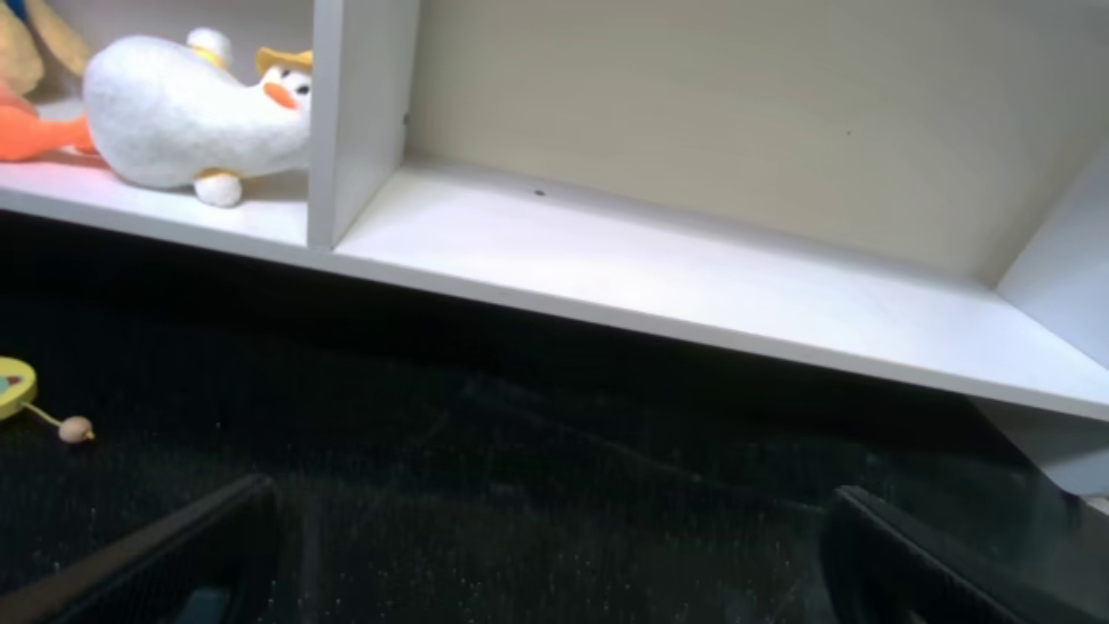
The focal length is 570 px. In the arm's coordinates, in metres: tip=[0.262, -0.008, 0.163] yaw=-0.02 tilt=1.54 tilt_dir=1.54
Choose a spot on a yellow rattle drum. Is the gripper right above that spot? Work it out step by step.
Yellow rattle drum: at (26, 394)
Where the gripper would land: below the picture
Offset right in the picture ≈ -0.233 m
Offset up in the picture ≈ 0.141 m
Picture right, in the arm's axes = (cos(yaw), sin(yaw)) = (cos(-0.02), sin(-0.02)) = (1.000, -0.020)
Picture up, in the arm's axes = (-sin(yaw), cos(yaw)) = (0.020, 1.000)
Move = offset right * picture right + offset up * picture up = -0.233 * (1.000, -0.020) + 0.141 * (0.020, 1.000) = (-0.230, 0.146) m
Goal = tip + move = (0.262, -0.008) + (-0.230, 0.146) = (0.032, 0.138) m
Distance to move = sqrt((-0.230)^2 + 0.146^2) = 0.272 m
Lined up (within 0.02 m)? 0.272 >= 0.02, so no
